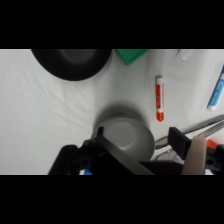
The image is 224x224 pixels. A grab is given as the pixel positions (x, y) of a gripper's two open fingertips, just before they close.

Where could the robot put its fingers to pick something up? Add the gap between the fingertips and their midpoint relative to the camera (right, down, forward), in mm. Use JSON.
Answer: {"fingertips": [[152, 101], [167, 101]], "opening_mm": 41, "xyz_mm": [134, -34, 342]}

